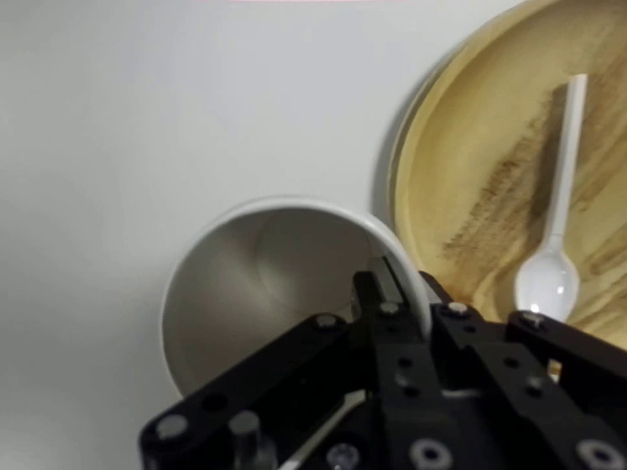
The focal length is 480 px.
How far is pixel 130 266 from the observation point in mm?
379

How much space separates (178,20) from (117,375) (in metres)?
0.297

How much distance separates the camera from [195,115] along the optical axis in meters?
0.333

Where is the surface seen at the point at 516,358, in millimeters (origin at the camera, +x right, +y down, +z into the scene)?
(43, 26, 102)

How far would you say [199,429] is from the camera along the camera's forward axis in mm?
87

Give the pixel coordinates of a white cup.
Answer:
(259, 301)

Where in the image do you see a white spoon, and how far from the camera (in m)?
(562, 196), 0.301 m

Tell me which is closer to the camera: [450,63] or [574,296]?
[450,63]

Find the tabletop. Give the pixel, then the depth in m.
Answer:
[57,196], 0.361 m

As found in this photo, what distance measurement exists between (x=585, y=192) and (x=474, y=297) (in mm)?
99

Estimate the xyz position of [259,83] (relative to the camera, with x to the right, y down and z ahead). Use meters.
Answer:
(-0.036, -0.102, 0.323)

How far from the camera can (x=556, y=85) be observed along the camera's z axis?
28.4cm

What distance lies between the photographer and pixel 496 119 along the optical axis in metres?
0.300

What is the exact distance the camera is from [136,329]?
0.401 metres

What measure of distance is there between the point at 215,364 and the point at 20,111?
0.857ft

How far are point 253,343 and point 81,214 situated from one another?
8.52 inches

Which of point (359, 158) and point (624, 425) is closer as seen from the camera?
point (624, 425)

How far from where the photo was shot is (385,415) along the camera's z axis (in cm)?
8.6

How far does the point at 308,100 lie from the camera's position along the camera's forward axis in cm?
32.6

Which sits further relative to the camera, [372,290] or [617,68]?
[617,68]
